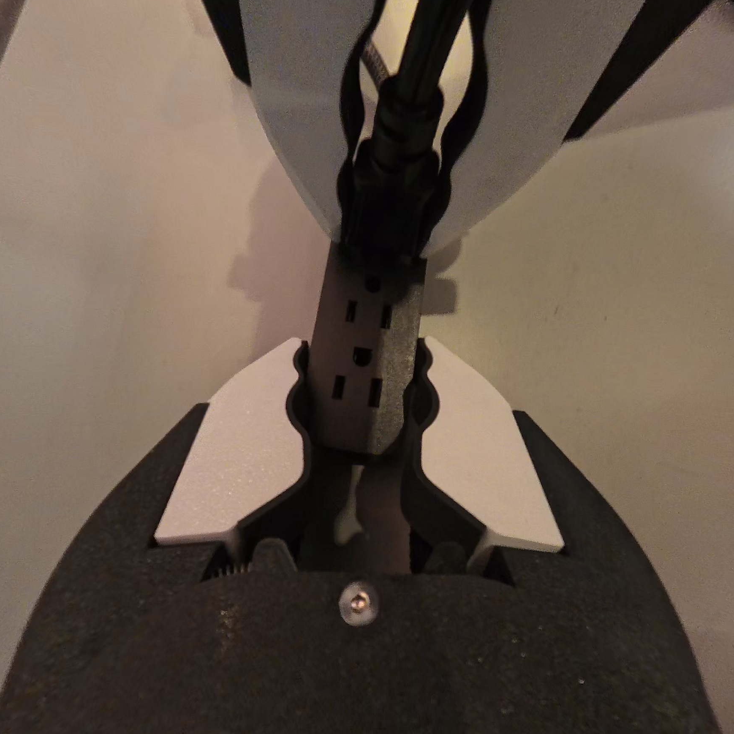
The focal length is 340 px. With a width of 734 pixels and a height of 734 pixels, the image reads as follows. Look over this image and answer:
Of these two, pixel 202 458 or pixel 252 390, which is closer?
pixel 202 458

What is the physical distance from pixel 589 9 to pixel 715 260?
0.159 metres

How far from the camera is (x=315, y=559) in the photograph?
12.9cm

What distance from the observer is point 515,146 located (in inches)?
3.28

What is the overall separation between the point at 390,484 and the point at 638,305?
137 mm

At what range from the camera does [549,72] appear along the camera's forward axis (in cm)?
7.0

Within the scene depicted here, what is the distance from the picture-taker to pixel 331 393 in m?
0.120

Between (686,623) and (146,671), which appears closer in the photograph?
(146,671)

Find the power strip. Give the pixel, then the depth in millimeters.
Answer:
(361, 372), 122 millimeters

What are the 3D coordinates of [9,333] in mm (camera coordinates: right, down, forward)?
(-155, -14, 144)

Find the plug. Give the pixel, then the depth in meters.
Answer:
(385, 218), 0.107 meters

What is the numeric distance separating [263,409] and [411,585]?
5.6 cm

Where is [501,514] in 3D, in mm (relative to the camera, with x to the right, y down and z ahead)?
(26, 29, 66)

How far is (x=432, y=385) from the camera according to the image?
10.1cm

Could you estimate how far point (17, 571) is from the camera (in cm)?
12.5

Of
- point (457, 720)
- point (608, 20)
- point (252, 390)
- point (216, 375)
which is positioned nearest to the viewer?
point (457, 720)

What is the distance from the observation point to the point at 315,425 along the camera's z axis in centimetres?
11.8

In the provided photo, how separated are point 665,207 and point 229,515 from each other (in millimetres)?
224

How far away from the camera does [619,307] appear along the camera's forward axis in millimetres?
155
